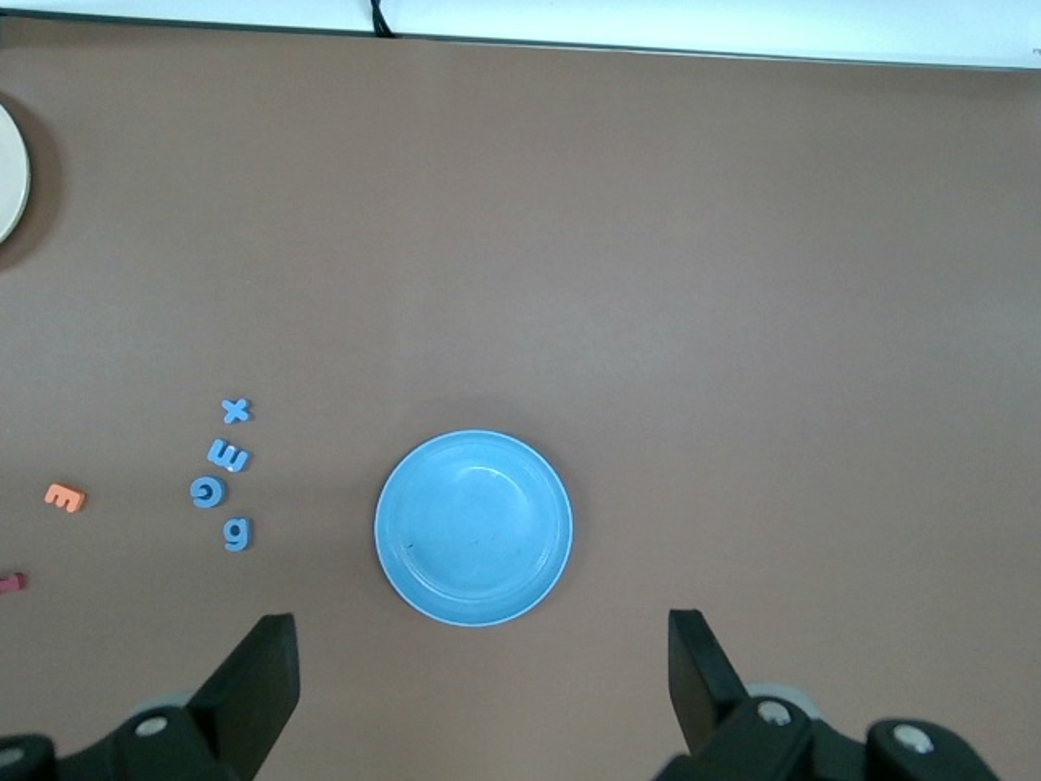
Estimate depth: the blue plate at pixel (474, 529). The camera is 65.0 centimetres from the blue plate at pixel (474, 529).
Give me the width of the blue plate at pixel (474, 529), please. That'd be about 19.9 centimetres.
